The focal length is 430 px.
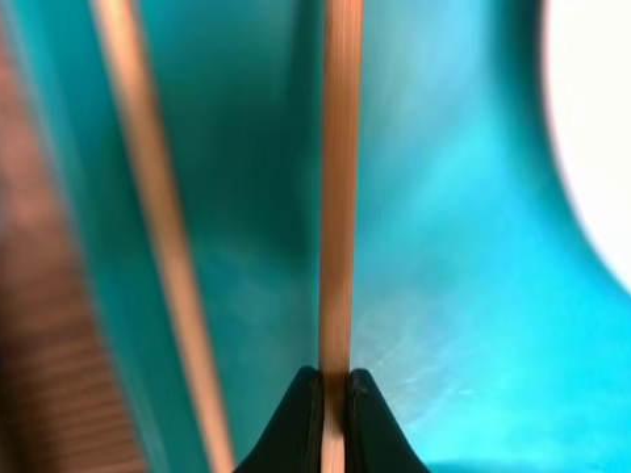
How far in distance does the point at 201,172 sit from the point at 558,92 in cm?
8.9

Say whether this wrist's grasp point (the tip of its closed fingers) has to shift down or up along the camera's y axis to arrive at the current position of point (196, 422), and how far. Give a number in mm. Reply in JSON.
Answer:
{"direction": "down", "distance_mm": 25}

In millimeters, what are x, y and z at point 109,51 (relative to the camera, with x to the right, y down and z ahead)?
(-48, -43, 101)

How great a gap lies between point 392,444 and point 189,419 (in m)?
0.092

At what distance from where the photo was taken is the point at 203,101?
4.19 inches

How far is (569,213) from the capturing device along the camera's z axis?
11.4 cm

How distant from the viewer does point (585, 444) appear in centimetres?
13.9

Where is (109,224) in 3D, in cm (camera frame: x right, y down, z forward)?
(-5.4, -0.3, 11.4)

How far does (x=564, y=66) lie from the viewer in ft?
0.313

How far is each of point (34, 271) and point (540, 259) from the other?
14.3cm

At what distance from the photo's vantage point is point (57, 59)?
9.9cm

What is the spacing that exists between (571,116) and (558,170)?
0.054 ft

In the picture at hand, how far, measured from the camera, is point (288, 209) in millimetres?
114

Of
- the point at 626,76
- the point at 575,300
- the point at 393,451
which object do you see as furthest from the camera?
the point at 575,300

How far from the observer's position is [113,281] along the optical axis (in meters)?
0.118

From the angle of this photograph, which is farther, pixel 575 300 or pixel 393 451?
pixel 575 300

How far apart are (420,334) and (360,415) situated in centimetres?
6.1

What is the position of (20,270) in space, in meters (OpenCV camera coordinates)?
(-0.083, 0.009, 0.122)

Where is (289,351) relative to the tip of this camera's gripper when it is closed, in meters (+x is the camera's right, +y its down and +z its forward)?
(-0.011, 0.000, 0.033)

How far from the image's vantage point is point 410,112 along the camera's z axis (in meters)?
0.107

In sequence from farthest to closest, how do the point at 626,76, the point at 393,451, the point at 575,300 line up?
the point at 575,300 > the point at 626,76 > the point at 393,451

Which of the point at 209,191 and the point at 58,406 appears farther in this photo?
the point at 58,406

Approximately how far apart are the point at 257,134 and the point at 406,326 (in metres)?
0.069

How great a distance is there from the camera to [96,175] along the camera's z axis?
11.0 cm

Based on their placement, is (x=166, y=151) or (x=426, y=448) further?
(x=426, y=448)

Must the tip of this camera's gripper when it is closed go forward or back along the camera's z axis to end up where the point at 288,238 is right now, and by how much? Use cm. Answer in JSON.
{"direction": "forward", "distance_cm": 2.2}

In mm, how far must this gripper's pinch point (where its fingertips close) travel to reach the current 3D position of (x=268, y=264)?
39
